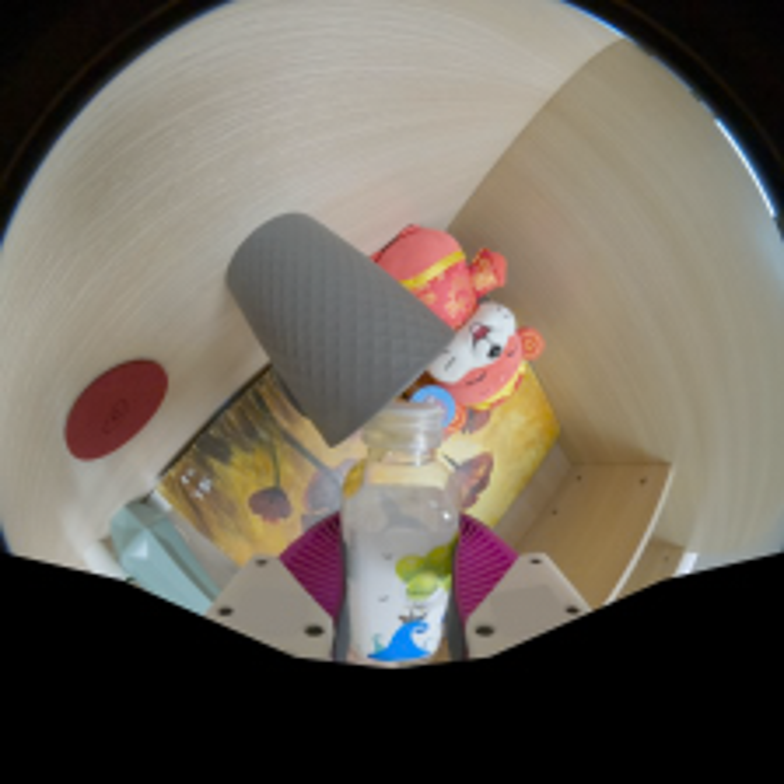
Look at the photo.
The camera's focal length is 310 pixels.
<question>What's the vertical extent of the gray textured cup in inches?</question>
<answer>It's 3.9 inches tall.</answer>
